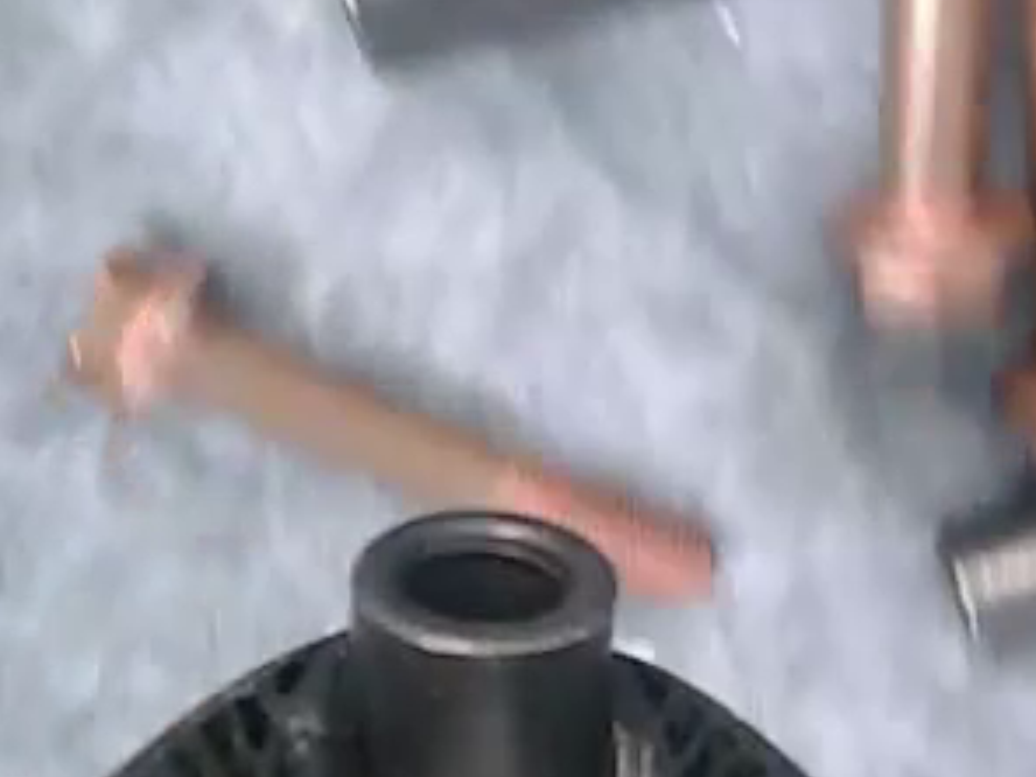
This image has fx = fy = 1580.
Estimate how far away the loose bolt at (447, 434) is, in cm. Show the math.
True span ≈ 7.6 cm
Endpoints: (89, 312), (705, 522)
Span in the image = √((705 − 89)² + (522 − 312)²) = 651 px
Distance from the camera = focal length × true span / span in the image = 1580 × 7.6 / 651 = 18.4 cm
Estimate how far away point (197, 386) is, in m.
0.18
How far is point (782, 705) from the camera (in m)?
0.20
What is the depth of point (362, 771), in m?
0.12
